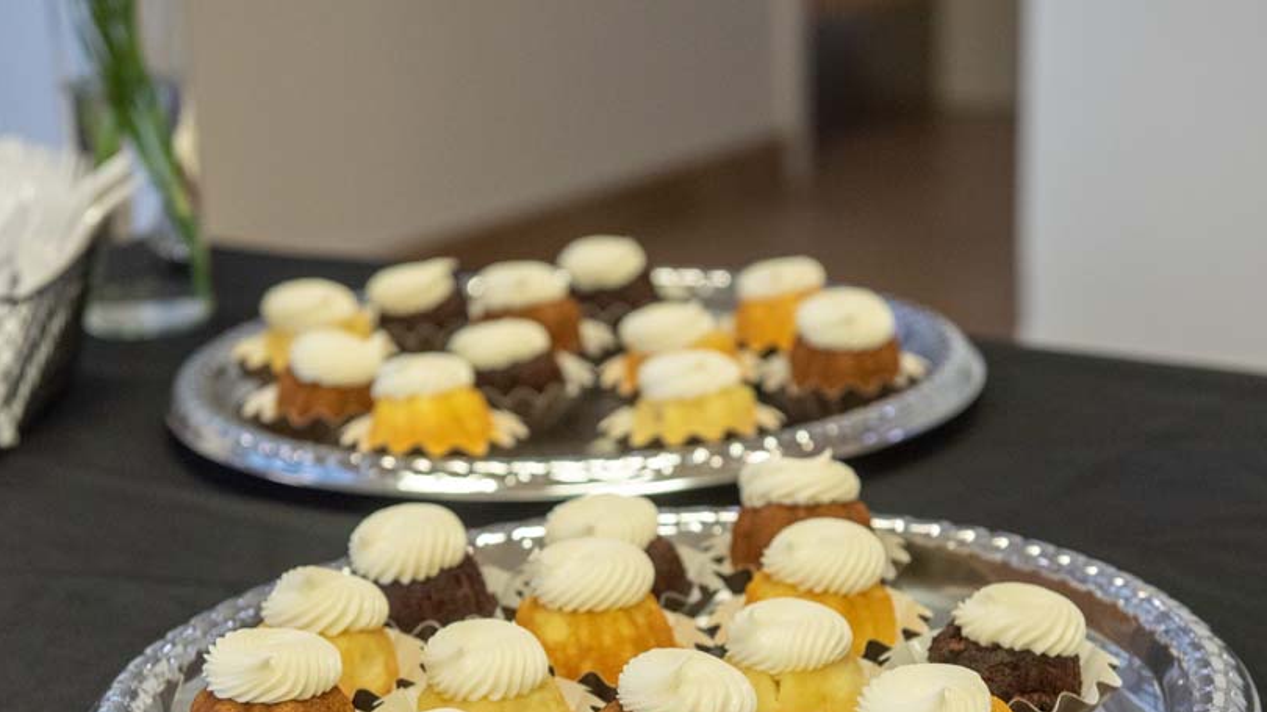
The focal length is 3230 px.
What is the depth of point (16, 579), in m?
1.40
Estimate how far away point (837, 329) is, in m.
1.58
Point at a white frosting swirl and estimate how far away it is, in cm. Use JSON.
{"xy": [271, 665], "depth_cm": 112.6}
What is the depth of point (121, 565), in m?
1.42
